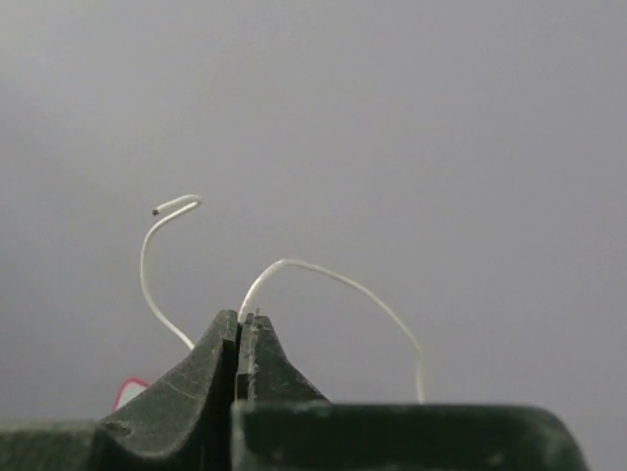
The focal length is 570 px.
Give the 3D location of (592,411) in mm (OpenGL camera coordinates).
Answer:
(310, -197, -648)

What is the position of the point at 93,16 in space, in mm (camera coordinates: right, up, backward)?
(-263, 260, -659)

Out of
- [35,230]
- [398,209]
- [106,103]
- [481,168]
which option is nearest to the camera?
[481,168]

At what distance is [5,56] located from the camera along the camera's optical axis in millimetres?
716

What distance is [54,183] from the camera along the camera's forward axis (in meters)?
0.762

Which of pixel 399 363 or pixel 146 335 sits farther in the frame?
pixel 146 335

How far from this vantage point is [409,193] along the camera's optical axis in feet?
2.060

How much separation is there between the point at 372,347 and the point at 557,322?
20.8 cm

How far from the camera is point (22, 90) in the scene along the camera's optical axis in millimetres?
725

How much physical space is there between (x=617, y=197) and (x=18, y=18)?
2.347 feet

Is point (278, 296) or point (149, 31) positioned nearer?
point (149, 31)

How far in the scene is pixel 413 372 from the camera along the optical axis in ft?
2.280

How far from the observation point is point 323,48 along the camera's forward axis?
597 millimetres

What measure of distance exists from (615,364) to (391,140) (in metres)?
0.339

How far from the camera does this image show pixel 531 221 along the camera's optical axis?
1.976ft

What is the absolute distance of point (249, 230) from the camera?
69.9 cm

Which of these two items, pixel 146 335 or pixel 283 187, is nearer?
pixel 283 187

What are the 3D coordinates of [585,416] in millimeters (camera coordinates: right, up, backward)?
(305, -204, -653)

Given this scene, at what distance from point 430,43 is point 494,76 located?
0.069 meters

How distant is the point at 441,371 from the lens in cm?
68.7

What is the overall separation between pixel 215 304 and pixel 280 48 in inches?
13.31

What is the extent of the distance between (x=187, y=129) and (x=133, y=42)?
0.117 m

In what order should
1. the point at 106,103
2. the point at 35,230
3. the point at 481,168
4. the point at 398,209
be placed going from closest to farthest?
the point at 481,168
the point at 398,209
the point at 106,103
the point at 35,230
